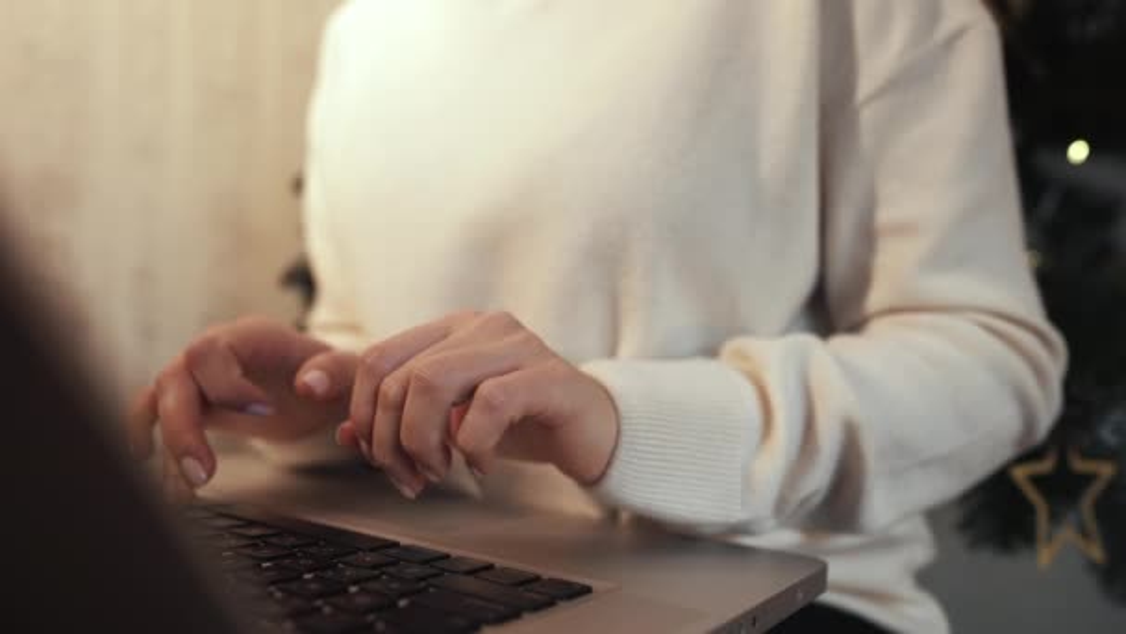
The ribbed cuff less wide than 7.8in? True or false?
true
Measure the straight-line distance from the gold star ornament located at <1043, 508> to the ribbed cuff located at <680, 438>. [inches] Answer in a sentence.
The distance is about 24.6in.
How long is the gold star ornament physically (inches)? Tell me briefly.
3.9in.
Can you tell me which is farther away, the ribbed cuff or the gold star ornament? Answer in a sentence.
That would be the gold star ornament.
